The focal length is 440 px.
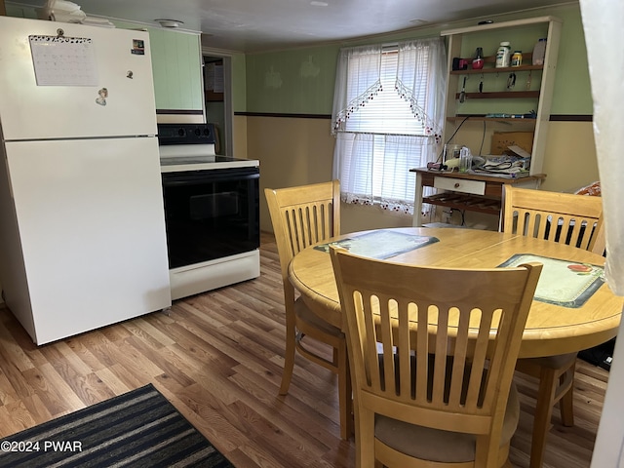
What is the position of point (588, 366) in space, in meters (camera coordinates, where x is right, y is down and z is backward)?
(1.49, 0.71, -2.35)

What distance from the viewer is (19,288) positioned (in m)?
2.52

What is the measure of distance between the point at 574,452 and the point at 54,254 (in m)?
2.64

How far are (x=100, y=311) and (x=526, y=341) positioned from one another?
2394 millimetres

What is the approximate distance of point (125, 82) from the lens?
2.46 meters

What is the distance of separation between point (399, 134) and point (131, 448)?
3143 millimetres

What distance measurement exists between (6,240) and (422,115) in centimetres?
313

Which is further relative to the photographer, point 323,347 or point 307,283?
point 323,347

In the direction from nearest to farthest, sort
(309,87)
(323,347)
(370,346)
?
(370,346), (323,347), (309,87)

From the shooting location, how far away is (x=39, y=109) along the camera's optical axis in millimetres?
2205

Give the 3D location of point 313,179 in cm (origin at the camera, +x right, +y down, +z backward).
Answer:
(2, -60, -484)

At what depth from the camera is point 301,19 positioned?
321cm

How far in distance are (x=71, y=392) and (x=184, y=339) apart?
66cm

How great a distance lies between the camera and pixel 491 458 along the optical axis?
3.56ft

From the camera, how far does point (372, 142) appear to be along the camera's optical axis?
4.11 metres

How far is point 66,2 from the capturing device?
2.34m

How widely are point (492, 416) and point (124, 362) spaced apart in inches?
77.4

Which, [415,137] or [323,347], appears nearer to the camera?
[323,347]

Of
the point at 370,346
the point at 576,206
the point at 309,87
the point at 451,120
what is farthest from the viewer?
the point at 309,87

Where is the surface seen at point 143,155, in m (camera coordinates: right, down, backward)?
(-1.00, -0.47, -2.61)

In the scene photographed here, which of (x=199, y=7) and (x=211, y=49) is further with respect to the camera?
(x=211, y=49)

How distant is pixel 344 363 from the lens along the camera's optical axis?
1.72 metres

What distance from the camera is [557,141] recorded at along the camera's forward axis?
3.02 metres
